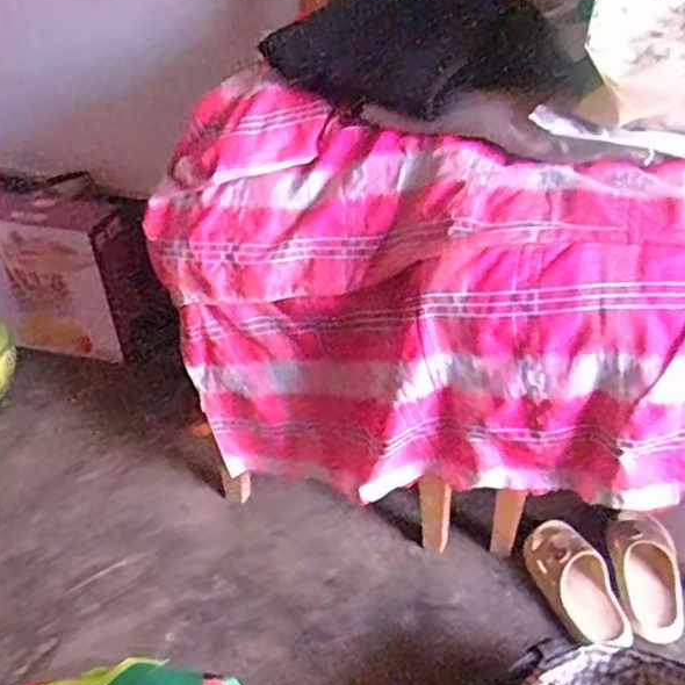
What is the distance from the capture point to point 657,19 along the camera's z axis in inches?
30.33

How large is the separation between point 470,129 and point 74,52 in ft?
3.330

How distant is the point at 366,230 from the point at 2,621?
2.517ft

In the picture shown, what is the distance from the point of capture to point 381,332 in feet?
3.007

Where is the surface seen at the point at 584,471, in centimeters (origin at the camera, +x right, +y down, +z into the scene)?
(27.4, 14.6, 82.5)

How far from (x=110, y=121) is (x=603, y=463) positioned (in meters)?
1.235

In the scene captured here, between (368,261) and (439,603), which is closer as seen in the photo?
(368,261)

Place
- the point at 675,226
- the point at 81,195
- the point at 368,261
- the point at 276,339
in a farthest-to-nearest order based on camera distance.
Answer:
the point at 81,195 → the point at 276,339 → the point at 368,261 → the point at 675,226

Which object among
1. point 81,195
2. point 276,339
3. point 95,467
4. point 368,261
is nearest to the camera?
point 368,261

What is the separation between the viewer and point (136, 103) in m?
1.542

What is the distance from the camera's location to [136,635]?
1.018 m

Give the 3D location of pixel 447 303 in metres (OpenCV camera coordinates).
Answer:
(0.114, -0.042, 0.801)

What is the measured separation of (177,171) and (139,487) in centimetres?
54.0

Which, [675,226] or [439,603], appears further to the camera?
[439,603]

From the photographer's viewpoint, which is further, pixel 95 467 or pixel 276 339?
pixel 95 467

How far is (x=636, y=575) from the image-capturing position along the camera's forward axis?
3.512 feet

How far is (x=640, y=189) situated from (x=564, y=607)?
60.5 cm

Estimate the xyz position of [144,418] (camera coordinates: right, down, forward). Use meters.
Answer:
(-0.349, 0.136, 1.360)

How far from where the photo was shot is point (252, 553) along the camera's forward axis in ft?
3.726

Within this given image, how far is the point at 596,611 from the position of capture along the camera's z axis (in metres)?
1.033

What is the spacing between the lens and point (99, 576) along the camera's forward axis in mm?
1124

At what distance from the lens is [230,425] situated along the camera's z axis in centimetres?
112.3

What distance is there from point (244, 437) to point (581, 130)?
24.96 inches
